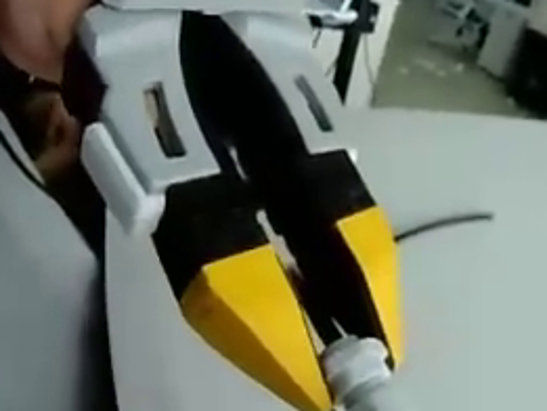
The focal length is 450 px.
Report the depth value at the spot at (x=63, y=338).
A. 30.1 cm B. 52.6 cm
A.
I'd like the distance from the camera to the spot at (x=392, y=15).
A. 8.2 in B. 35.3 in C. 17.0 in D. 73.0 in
D.
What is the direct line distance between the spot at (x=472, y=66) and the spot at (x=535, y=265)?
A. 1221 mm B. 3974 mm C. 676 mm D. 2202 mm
B.
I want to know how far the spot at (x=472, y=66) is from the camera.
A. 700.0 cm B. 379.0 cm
B.
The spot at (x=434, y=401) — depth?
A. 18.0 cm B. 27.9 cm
B.
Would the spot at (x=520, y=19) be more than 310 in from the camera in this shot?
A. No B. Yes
A.
